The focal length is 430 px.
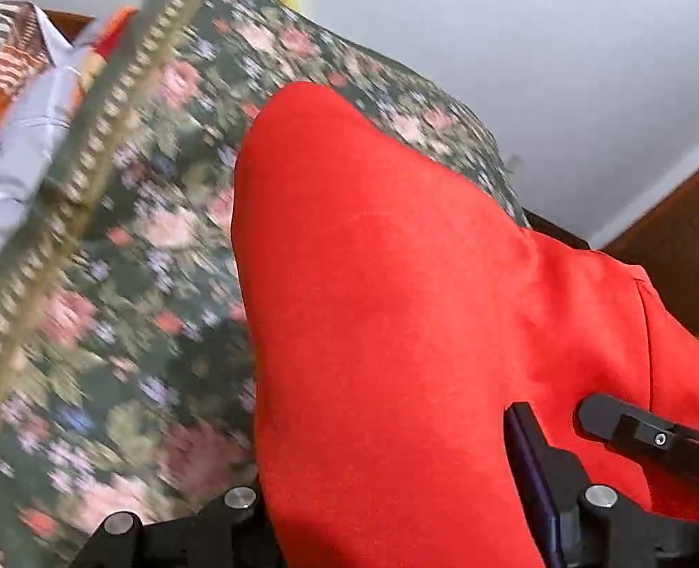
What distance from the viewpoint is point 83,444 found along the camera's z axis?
0.771ft

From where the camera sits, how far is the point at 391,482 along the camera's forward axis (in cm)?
7.1

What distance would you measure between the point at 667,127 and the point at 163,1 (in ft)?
6.768

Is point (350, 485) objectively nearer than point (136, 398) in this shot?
Yes

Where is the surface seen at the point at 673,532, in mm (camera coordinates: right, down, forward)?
(60, 48, 54)

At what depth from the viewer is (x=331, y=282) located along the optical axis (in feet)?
0.337

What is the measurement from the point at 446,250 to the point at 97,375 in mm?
278

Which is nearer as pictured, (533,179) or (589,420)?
(589,420)

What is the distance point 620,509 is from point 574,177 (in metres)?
2.064

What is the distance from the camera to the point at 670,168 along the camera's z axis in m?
1.718

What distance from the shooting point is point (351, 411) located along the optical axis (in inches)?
3.21

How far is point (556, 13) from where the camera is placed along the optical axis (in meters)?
1.123

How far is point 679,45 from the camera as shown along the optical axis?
113.7 centimetres

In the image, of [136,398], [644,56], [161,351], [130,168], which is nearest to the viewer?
[136,398]

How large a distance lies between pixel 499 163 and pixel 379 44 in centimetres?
77.5

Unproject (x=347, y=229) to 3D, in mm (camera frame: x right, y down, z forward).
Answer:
(-1, -14, 113)

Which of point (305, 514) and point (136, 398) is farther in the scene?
point (136, 398)

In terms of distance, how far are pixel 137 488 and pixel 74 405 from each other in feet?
0.241

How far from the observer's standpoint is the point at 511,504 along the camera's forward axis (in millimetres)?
70

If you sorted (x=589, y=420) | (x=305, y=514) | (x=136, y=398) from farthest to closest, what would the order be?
(x=136, y=398) → (x=589, y=420) → (x=305, y=514)

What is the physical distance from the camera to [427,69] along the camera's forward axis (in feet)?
4.380

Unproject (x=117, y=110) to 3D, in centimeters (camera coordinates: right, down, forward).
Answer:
(-23.3, -17.0, 35.1)
